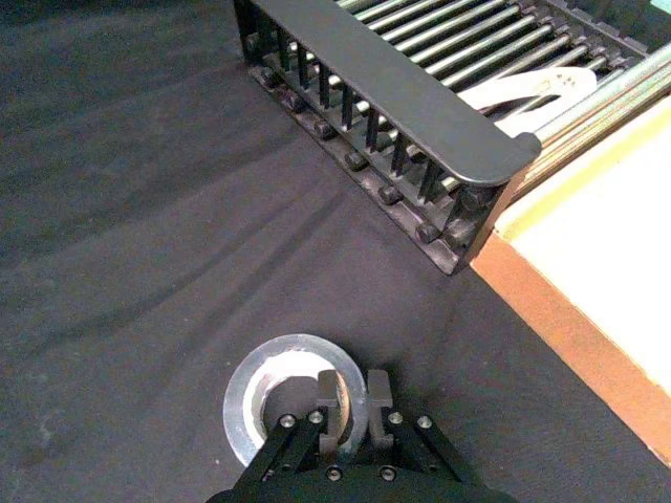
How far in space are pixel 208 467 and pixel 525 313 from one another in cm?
16.6

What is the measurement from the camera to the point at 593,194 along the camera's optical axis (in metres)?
0.247

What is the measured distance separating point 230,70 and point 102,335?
21.2 centimetres

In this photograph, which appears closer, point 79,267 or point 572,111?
point 572,111

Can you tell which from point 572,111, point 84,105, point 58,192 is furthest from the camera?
point 84,105

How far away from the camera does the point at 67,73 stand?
0.310 m

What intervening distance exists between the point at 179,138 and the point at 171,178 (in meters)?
0.035

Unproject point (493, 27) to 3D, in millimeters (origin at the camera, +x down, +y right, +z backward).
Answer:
(-182, 122, -323)

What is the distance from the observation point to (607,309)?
211 mm

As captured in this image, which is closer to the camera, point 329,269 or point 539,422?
point 539,422

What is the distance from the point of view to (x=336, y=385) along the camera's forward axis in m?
0.168

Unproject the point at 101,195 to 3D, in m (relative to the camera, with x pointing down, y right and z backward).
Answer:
(-0.038, -0.146, -0.252)

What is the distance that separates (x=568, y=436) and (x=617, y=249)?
10.9 centimetres

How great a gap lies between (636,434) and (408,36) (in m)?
0.295

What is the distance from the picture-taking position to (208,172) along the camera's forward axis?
0.260 meters

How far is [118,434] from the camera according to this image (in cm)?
18.4

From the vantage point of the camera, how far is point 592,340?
0.175m

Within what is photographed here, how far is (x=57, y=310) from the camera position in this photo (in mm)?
214

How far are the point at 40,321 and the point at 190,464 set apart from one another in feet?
0.366

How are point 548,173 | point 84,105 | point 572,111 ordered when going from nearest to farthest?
point 572,111
point 548,173
point 84,105

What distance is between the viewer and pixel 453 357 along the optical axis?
20.0 cm

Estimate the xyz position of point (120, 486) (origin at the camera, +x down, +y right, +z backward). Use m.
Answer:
(0.098, -0.093, -0.174)

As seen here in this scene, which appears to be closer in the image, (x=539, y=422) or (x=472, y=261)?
(x=539, y=422)
